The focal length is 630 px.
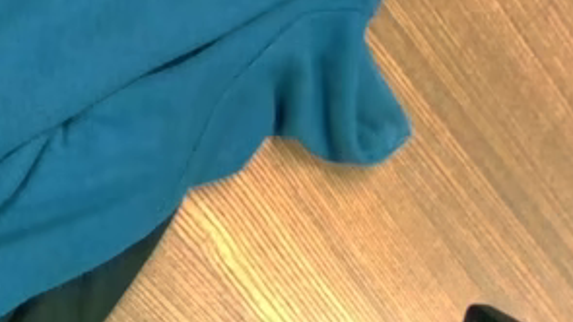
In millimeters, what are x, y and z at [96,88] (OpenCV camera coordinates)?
(-68, -26, 218)

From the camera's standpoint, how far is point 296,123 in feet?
0.880

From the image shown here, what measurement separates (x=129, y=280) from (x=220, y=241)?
0.151ft

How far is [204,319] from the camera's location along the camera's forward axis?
287 mm

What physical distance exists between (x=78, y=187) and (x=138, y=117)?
34mm

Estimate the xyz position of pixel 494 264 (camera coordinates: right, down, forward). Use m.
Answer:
(0.105, 0.053, 0.362)

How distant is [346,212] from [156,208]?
110 mm

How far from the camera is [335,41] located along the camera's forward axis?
251 mm

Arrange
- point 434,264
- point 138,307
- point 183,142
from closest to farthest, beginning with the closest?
1. point 183,142
2. point 138,307
3. point 434,264

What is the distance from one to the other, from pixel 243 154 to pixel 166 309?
0.079 m

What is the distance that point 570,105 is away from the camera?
37.9cm

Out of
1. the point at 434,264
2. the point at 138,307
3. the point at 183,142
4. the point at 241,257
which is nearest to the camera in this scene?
the point at 183,142

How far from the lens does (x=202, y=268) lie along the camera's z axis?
28.4cm

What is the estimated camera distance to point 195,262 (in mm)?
282

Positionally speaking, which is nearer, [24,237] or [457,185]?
[24,237]

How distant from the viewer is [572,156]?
383 mm

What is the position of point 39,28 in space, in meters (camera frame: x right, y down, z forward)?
(-0.085, -0.046, 0.205)

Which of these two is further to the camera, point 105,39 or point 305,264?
point 305,264

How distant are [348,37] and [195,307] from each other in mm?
134

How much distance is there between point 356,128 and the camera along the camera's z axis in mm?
272

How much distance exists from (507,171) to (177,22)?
21.1cm

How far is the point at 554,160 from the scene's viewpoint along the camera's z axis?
14.84 inches

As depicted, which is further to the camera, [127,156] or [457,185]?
[457,185]
